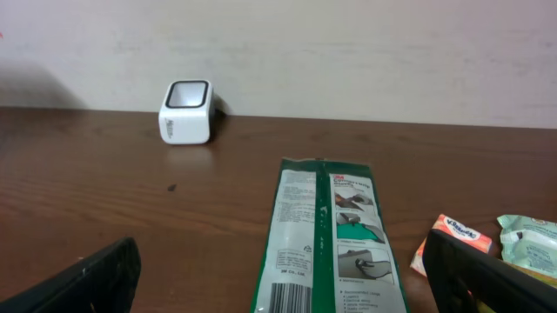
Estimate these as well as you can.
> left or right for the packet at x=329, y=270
I'd say right.
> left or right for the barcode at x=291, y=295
I'd say right.
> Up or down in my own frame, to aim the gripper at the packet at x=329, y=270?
Go down.
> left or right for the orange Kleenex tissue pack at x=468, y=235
I'd say right.
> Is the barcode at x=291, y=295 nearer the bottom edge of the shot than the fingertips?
Yes.
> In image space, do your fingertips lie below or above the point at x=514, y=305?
In the shot, the fingertips are above the point at x=514, y=305.
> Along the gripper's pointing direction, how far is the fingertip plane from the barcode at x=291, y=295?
Still 101 millimeters.
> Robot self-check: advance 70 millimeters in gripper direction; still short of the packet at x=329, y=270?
Yes.
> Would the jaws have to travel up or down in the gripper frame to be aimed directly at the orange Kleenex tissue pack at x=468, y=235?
Move down.
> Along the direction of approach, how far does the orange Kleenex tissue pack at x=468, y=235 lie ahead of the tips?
The orange Kleenex tissue pack at x=468, y=235: 160 millimeters.
